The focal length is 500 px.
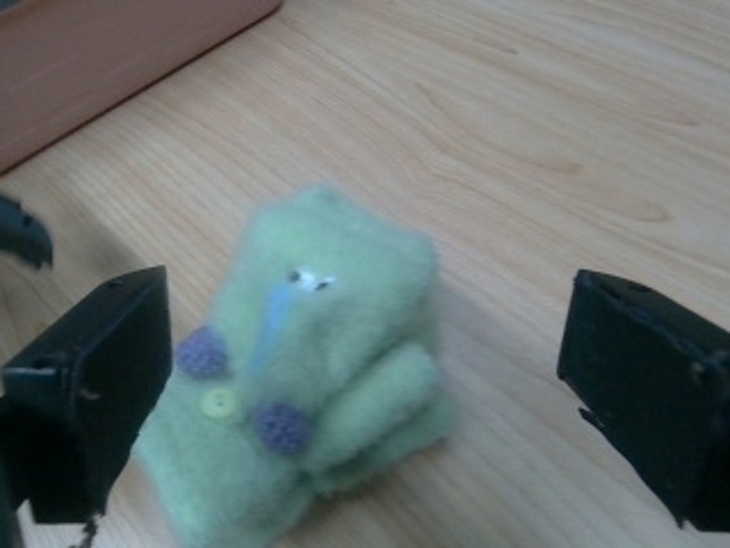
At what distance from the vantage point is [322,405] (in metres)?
0.14

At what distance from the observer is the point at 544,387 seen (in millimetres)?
183

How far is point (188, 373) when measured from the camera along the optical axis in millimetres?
152

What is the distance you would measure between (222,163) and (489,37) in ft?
0.58

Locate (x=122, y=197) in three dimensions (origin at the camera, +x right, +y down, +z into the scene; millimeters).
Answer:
(-123, -39, 240)

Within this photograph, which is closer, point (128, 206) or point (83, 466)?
point (83, 466)

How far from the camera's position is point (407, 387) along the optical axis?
148 mm

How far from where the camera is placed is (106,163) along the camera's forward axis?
10.01 inches

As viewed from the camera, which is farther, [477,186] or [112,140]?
[112,140]

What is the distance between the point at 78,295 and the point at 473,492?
17.8 cm

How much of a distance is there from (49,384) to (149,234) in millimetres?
182

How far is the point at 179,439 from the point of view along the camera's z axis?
0.14m

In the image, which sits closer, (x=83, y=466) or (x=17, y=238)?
(x=83, y=466)

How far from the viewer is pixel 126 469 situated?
168 millimetres

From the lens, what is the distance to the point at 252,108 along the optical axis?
275 millimetres

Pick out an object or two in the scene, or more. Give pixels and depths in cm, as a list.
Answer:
- green glove [325,366]: 14.6 cm

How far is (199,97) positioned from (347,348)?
20.6cm

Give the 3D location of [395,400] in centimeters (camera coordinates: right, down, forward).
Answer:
(0.9, 3.7, 14.8)
